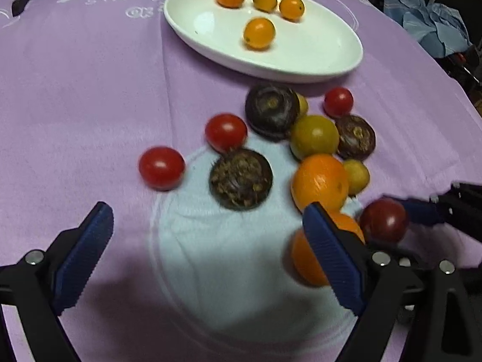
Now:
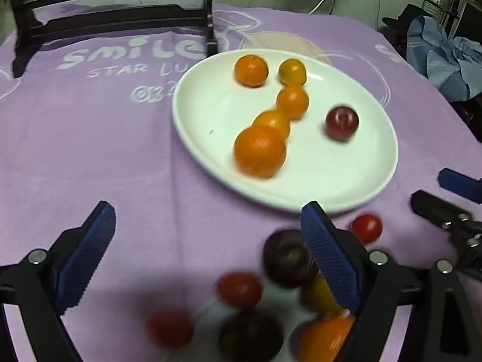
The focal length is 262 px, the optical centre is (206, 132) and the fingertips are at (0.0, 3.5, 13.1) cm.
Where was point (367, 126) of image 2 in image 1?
[332, 33]
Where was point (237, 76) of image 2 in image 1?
out of view
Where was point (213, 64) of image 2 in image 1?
out of view
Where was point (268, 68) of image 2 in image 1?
out of view
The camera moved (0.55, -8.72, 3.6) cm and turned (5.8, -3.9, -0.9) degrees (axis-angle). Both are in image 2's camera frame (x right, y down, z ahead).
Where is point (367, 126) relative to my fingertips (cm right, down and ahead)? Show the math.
Same point in image 1: (332, 33)
Lens distortion: too large to triangulate
Depth by eye ≈ 28.0 cm
Right of the camera ≈ 19.9 cm
Down from the camera ≈ -0.7 cm
From the fingertips = (right, down, depth) - fingertips = (19.9, -0.7, 28.0) - (0.0, 3.5, 13.1) = (19.9, -4.2, 14.9) cm
Between the fingers? no
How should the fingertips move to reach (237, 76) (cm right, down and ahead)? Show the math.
Same point in image 1: out of view, so can't triangulate
Depth by eye ≈ 32.8 cm
Right of the camera ≈ 4.0 cm
Down from the camera ≈ -7.2 cm
From the fingertips = (right, down, depth) - fingertips = (4.0, -7.2, 32.8) - (0.0, 3.5, 13.1) = (4.0, -10.7, 19.7) cm
Between the fingers? no
